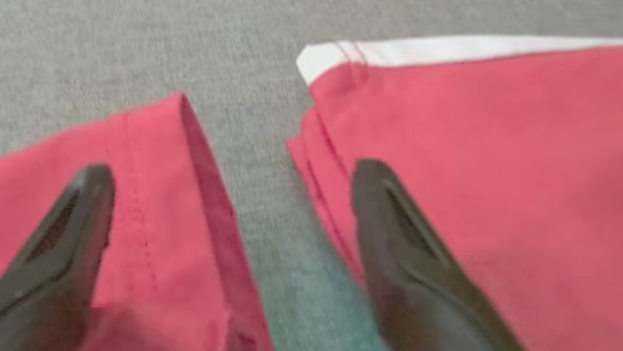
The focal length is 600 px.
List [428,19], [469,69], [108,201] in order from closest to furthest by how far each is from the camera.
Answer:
1. [108,201]
2. [469,69]
3. [428,19]

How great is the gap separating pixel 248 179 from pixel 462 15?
4.04 inches

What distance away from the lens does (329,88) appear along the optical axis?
0.151m

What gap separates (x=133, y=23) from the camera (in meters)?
0.195

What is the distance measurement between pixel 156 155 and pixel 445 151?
65mm

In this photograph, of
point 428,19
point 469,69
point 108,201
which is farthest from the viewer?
point 428,19

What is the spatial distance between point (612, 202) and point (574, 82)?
0.040 m

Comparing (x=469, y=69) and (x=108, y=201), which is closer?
(x=108, y=201)

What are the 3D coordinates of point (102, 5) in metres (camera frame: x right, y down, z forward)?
(-0.074, -0.061, 0.201)

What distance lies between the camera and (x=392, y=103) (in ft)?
0.492

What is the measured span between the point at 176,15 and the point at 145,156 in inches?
3.73

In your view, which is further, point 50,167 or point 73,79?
point 73,79

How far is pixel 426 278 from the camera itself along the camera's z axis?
0.084 m

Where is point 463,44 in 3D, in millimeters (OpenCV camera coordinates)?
(41, -36, 166)

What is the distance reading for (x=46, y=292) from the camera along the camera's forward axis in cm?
7.7

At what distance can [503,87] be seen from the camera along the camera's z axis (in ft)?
0.505

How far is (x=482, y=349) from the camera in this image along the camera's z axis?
0.075 metres

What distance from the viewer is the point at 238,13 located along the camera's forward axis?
0.201 meters

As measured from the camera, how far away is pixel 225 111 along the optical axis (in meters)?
0.173

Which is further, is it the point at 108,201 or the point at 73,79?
the point at 73,79

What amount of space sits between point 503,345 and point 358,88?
8.9 cm

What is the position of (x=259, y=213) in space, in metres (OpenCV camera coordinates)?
(-0.013, 0.010, 0.153)
